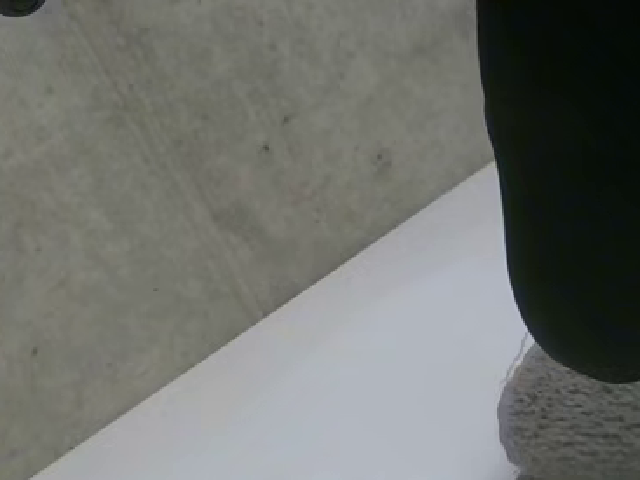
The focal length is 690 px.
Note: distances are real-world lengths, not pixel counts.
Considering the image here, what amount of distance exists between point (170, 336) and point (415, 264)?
252mm

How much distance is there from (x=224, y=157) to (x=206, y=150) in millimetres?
20

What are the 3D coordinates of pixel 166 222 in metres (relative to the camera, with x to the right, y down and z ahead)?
(-0.156, -0.018, 0.681)

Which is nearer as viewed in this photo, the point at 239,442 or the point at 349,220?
the point at 239,442

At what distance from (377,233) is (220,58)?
25.7 centimetres

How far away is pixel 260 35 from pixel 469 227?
11.60 inches

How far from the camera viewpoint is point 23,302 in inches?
24.47

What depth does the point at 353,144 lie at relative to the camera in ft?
2.525

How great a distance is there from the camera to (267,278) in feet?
2.381

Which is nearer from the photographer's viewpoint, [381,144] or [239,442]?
[239,442]

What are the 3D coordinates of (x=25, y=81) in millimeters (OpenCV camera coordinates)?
(-282, -153, 624)

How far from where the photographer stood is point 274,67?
732 mm

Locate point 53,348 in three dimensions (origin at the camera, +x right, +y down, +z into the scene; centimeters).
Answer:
(-25.6, 10.4, 63.3)

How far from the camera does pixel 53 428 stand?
0.631 meters

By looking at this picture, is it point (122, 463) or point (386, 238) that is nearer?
point (122, 463)

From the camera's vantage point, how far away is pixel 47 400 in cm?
63.0

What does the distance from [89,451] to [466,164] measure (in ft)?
1.718

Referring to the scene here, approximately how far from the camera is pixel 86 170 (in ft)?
2.124

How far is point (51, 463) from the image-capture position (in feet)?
2.062

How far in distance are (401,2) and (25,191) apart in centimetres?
47.0

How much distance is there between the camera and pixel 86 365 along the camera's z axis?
645 millimetres
